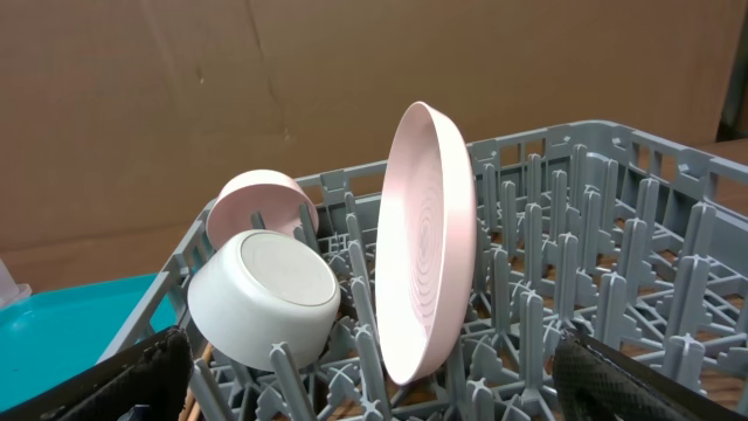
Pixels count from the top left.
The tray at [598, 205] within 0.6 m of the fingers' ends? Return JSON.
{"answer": true}
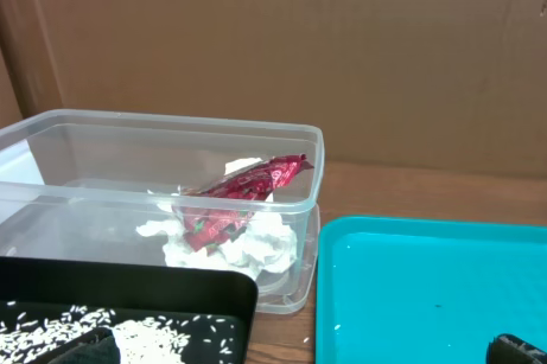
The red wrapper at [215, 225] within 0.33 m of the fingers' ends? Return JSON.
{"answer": true}
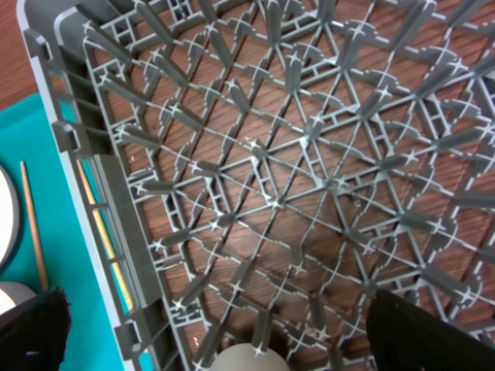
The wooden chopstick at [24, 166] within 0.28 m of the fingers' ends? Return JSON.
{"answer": false}
